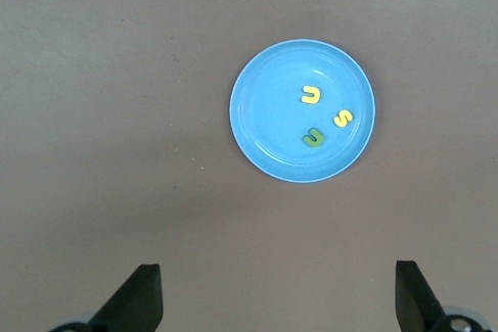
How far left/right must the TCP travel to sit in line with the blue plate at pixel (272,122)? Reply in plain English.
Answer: About 3.7 centimetres to the left, I think.
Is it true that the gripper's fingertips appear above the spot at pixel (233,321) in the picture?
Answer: Yes.
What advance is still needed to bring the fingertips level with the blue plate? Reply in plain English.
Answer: Estimated 39.8 centimetres.
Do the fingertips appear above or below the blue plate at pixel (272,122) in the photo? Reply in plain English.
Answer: In the photo, the fingertips are below the blue plate at pixel (272,122).
